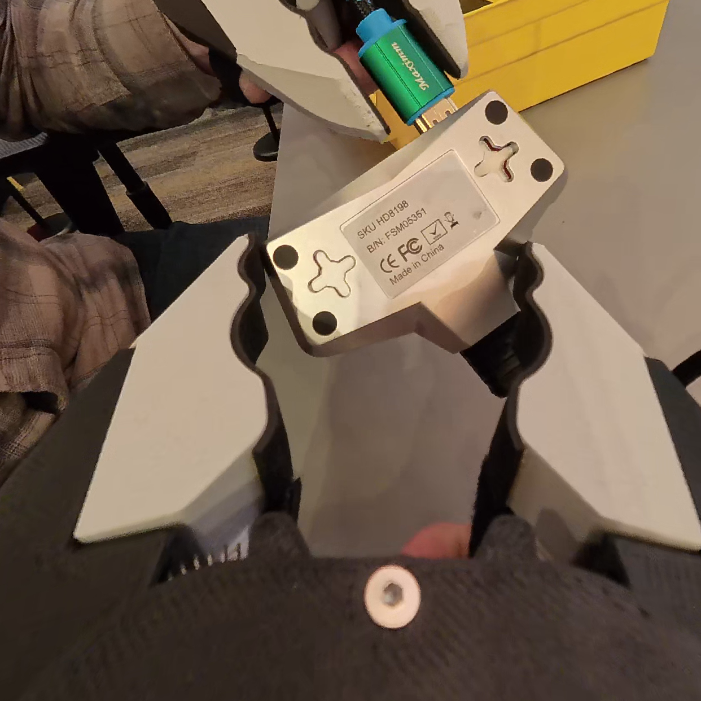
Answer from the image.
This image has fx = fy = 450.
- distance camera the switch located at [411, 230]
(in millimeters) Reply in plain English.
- The switch located at [411, 230] is at a depth of 130 mm.
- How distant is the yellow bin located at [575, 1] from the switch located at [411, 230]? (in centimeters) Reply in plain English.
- A straight line from the switch located at [411, 230] to the yellow bin located at [575, 1] would be 34 cm long.
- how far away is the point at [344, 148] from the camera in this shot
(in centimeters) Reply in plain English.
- The camera sees the point at [344, 148] at a depth of 43 cm.
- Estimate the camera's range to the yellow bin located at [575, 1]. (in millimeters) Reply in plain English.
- Looking through the camera, the yellow bin located at [575, 1] is about 310 mm away.
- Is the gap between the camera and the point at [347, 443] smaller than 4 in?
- No.
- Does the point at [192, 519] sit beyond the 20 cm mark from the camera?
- No.
